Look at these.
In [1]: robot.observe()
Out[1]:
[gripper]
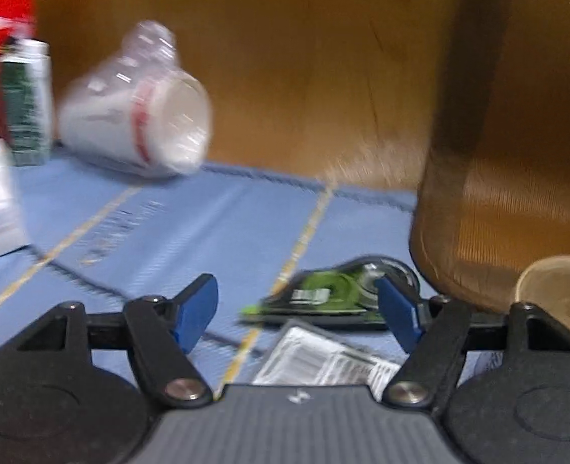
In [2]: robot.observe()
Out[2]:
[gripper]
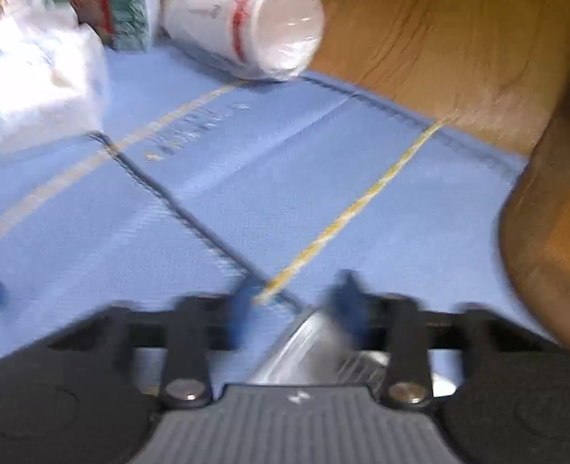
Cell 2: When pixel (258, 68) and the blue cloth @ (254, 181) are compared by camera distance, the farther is pixel (258, 68).
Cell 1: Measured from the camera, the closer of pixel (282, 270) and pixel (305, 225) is pixel (282, 270).
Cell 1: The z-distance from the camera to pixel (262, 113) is 0.364 m.
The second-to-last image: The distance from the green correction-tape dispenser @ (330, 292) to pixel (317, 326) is 0.020 m.
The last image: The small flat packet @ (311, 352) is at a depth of 0.131 m.
